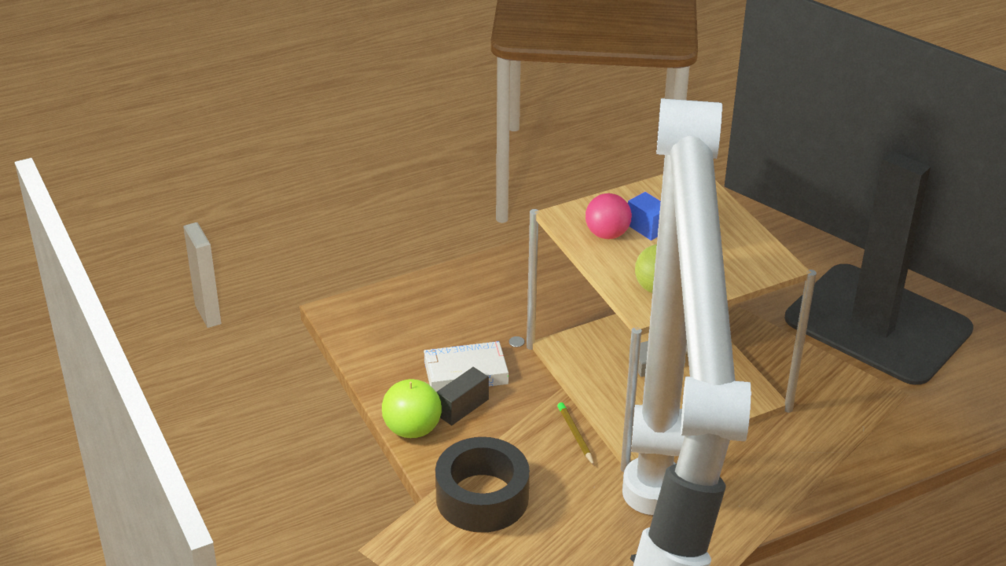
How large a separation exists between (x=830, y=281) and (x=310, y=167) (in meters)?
1.81

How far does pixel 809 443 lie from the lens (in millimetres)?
1980

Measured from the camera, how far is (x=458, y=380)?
2.00 meters

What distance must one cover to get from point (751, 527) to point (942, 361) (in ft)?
1.35

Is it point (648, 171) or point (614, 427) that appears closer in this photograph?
point (614, 427)

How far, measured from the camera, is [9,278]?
3.41 metres

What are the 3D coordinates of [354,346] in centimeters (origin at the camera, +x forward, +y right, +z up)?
(211.8, -20.1, -8.6)

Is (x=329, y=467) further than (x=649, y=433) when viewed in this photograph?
Yes

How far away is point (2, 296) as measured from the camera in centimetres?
336.0

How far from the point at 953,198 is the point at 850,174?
146 millimetres

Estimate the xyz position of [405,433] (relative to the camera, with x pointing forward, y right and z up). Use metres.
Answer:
(1.952, -0.122, -0.188)

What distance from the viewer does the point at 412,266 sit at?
345.3 cm

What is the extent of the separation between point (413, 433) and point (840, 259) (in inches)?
28.33

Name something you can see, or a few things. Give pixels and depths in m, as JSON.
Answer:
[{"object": "ball", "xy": [608, 215], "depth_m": 1.895}, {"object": "monitor", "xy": [875, 174], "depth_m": 2.034}]

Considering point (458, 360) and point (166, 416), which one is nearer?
point (458, 360)

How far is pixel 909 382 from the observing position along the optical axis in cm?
206.4

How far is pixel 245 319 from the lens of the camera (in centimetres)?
330.9

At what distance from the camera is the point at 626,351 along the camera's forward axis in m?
2.10
